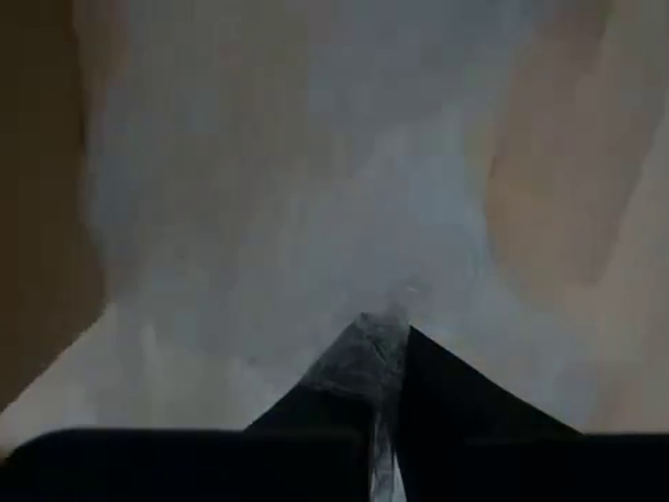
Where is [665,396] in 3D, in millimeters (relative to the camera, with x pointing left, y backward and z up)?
(-233, -313, -103)

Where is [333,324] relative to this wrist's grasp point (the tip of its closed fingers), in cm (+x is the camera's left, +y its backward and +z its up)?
(1.0, -19.8, -3.0)

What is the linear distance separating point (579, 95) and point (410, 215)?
0.113 meters

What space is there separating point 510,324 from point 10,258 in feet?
0.963

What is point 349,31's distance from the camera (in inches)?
9.57

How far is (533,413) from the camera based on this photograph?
60 millimetres

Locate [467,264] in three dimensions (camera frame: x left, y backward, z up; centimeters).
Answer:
(-8.5, -28.7, -0.8)

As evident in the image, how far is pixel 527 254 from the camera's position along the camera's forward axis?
282 millimetres

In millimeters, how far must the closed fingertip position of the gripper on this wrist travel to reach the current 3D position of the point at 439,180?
179

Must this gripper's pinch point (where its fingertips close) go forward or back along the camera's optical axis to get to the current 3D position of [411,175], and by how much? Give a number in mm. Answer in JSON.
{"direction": "forward", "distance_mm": 160}

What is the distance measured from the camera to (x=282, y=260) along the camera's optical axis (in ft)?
0.960

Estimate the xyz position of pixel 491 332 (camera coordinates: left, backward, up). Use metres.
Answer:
(-0.106, -0.303, -0.055)

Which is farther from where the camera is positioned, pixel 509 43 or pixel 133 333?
pixel 133 333

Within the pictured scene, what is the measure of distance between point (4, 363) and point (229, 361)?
134mm

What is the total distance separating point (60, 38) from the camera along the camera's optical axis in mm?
242

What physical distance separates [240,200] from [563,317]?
223mm

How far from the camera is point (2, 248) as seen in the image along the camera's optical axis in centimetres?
21.6

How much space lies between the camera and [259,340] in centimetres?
31.4

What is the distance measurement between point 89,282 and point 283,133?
0.162 m

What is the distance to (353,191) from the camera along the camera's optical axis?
0.275m

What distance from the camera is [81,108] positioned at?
0.265m

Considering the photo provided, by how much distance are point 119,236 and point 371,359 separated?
25.6cm

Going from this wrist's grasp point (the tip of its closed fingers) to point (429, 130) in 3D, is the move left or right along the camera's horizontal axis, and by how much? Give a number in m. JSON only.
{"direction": "right", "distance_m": 0.045}
